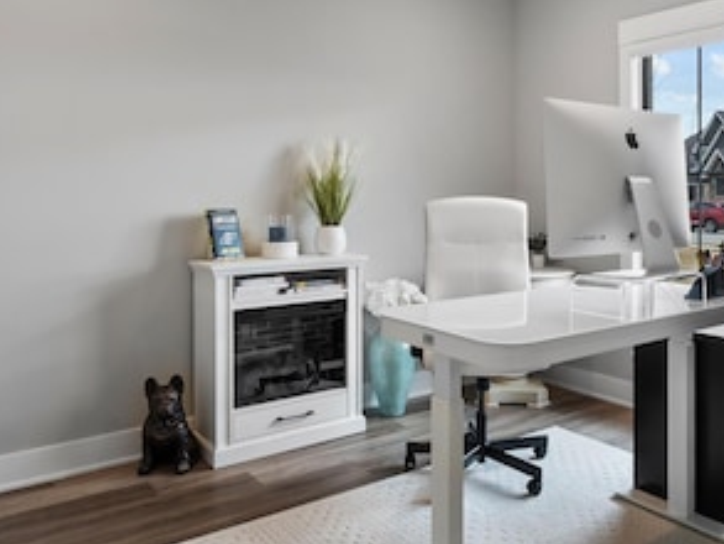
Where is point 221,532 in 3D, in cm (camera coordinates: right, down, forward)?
(-46, 89, 269)

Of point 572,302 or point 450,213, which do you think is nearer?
point 572,302

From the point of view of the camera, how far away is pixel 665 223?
228cm

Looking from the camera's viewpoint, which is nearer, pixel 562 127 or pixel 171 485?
pixel 562 127

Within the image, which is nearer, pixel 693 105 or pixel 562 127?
pixel 562 127

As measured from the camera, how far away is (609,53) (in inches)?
147

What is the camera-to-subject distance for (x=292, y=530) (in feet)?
8.71

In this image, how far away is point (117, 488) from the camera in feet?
10.3

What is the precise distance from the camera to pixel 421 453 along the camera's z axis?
3.20m

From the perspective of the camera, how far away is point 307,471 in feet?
10.5

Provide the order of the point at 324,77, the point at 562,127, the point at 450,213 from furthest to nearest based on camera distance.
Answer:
the point at 324,77 > the point at 450,213 > the point at 562,127

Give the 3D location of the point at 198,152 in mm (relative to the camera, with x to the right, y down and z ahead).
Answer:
(-753, -592, 3480)

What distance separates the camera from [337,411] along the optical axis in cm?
357

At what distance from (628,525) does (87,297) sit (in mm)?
2410

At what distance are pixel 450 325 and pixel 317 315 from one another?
164 centimetres

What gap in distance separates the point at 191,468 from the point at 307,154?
1.57m

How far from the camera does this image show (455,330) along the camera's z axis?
1847mm

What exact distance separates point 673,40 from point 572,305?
2.00 metres

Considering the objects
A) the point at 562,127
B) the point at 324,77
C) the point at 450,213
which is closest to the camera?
the point at 562,127

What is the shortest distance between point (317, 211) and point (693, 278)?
6.27 ft

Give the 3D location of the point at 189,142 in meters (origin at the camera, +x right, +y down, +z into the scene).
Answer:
(-0.79, -0.63, 3.45)

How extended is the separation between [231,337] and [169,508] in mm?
708

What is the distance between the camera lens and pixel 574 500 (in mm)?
2696
